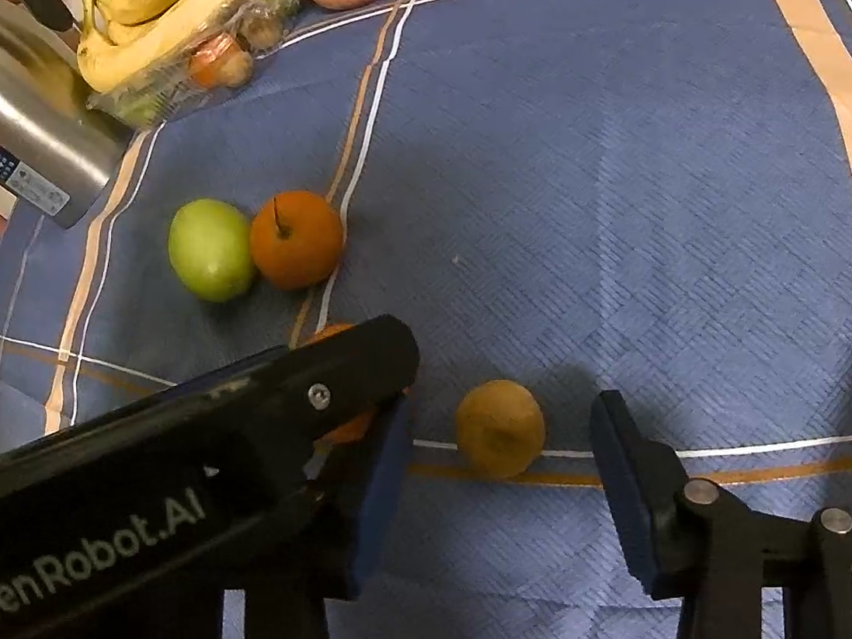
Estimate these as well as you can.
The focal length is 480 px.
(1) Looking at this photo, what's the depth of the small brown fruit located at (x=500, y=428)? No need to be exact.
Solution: approximately 12 centimetres
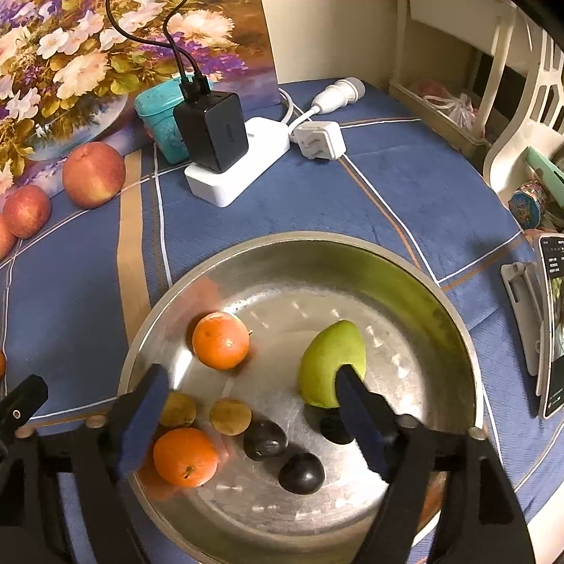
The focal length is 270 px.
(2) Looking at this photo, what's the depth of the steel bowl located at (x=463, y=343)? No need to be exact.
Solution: approximately 13 centimetres
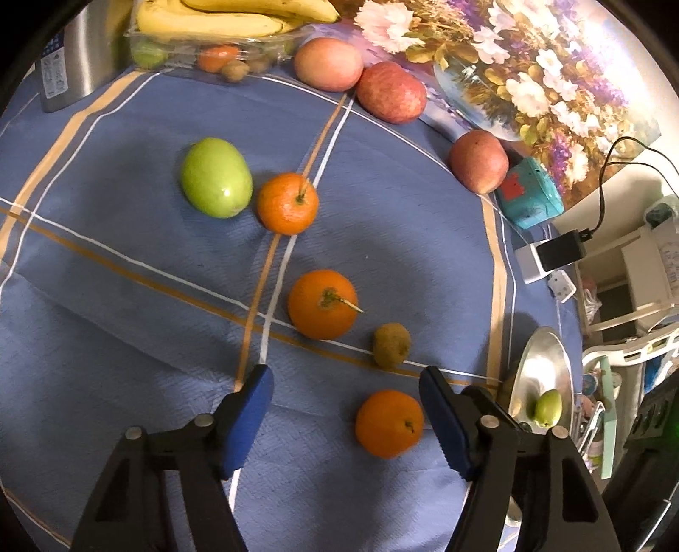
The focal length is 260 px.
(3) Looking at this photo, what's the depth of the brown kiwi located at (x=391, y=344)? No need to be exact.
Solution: approximately 15 centimetres
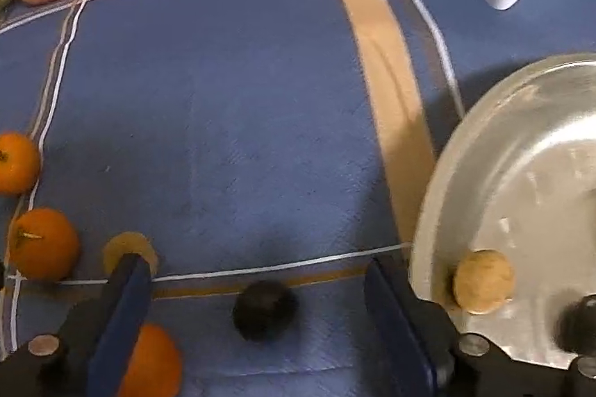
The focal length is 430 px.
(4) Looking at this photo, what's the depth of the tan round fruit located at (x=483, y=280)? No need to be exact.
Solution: approximately 14 centimetres
